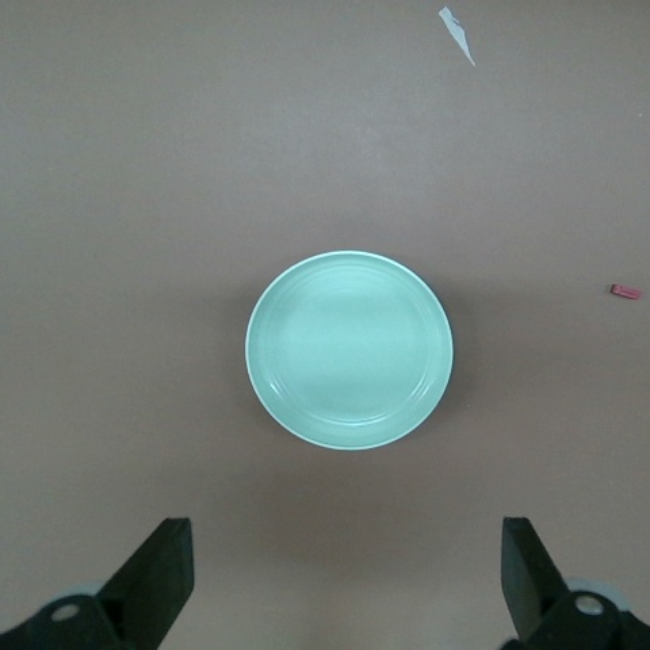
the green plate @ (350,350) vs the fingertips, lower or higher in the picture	higher
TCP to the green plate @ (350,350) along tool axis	35.5 centimeters
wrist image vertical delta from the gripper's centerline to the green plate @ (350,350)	up: 1.2 centimeters
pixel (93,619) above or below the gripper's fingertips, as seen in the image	below
